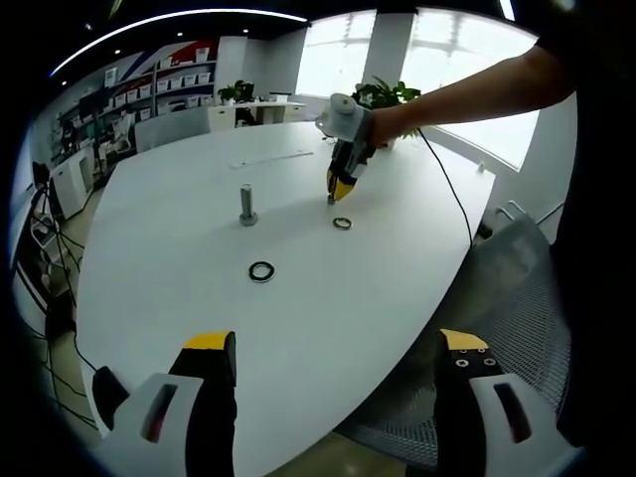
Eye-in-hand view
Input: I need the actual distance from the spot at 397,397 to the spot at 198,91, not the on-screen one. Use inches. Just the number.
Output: 207.6
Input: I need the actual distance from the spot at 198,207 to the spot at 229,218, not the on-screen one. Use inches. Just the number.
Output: 3.4
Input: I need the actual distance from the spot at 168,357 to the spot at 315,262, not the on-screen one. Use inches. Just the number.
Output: 9.0
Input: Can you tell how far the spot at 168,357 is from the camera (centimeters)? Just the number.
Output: 15.0
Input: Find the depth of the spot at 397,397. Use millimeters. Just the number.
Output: 166
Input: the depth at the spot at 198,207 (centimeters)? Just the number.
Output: 35.5
